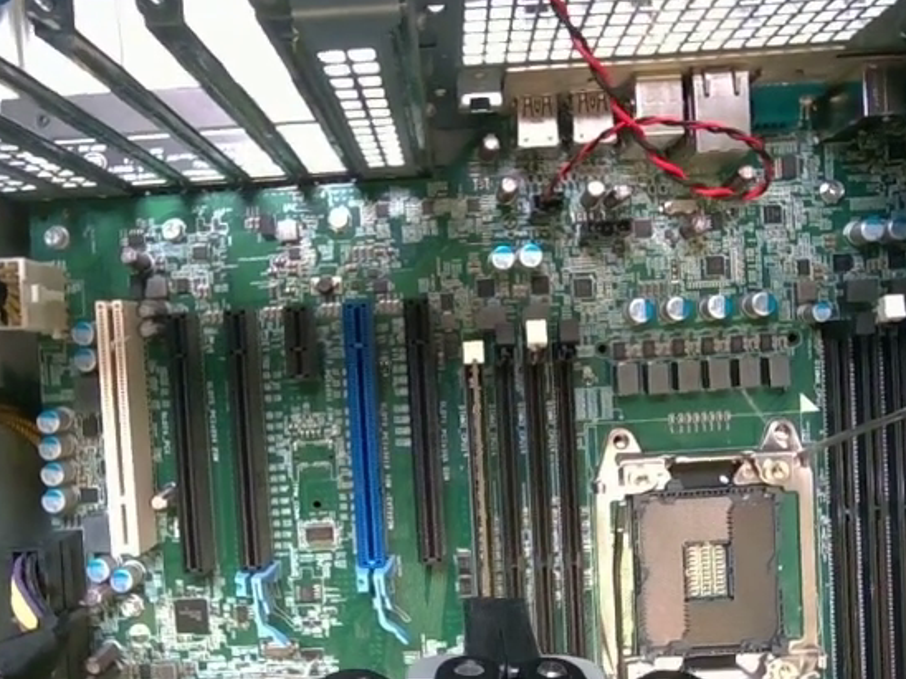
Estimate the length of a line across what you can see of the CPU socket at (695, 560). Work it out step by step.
Physical span ~ 7.8 cm
Endpoints: (597, 565), (818, 555)
Apparent span = sqrt((818 - 597)**2 + (565 - 555)**2) = 221 px
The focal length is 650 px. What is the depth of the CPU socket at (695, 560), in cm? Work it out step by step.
Depth = focal length * physical span / apparent span = 650 * 7.8 / 221 = 22.9 cm
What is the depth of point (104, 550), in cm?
22.7
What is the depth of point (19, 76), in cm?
13.7
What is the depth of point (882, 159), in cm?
22.3
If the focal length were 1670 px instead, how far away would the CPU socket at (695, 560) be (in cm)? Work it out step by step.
Depth = focal length * physical span / apparent span = 1670 * 7.8 / 221 = 58.9 cm
